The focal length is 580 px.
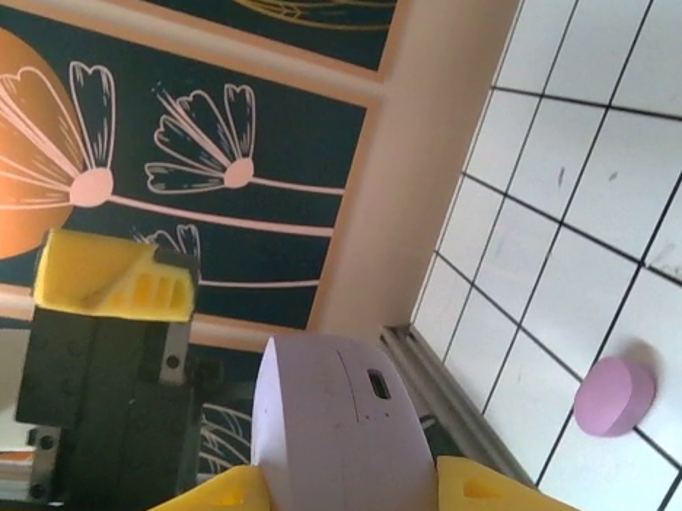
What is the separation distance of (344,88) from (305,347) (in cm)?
63.7

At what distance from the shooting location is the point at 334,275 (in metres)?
0.775

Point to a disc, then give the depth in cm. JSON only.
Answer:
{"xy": [615, 395], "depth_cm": 37.5}

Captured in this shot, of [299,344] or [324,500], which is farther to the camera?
[299,344]

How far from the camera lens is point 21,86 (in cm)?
62.3

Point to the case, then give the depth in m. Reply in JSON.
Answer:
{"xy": [349, 469], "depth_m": 0.082}

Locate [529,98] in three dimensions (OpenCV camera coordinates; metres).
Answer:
(0.189, -0.157, 0.584)

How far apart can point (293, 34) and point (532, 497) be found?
66.7 cm

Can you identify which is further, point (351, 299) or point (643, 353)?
point (351, 299)

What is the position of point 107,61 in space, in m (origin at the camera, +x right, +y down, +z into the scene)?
(-0.256, -0.211, 0.636)

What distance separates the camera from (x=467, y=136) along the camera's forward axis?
0.693 metres

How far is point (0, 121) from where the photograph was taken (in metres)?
0.629

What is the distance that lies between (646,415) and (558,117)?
11.01 inches

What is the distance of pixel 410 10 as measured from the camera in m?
0.690

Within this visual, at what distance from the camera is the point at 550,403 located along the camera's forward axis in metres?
0.467

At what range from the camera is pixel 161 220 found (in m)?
0.703

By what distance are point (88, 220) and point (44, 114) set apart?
0.126 meters

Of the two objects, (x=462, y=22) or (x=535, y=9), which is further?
(x=462, y=22)

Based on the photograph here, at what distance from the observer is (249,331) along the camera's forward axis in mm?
775
